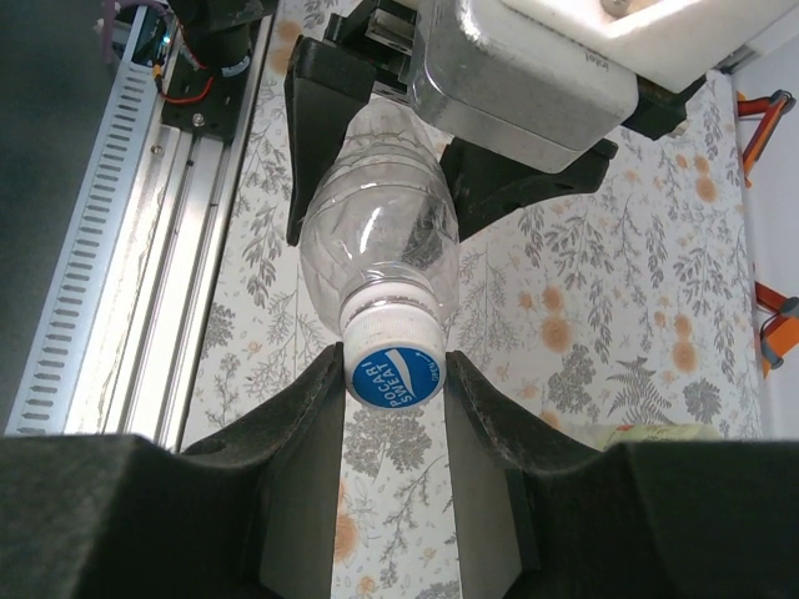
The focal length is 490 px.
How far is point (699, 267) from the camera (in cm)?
67.9
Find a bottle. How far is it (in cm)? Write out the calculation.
Position in the image: (378, 237)
Edge pixels: (301, 253), (457, 253)
Span in pixels = 457 - 301 = 156 px
True span ~ 5.9 cm
Depth = focal length * true span / span in pixels = 490 * 5.9 / 156 = 18.5 cm
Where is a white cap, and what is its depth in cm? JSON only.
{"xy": [395, 352], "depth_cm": 13.1}
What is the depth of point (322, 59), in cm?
17.6
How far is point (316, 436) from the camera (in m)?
0.093
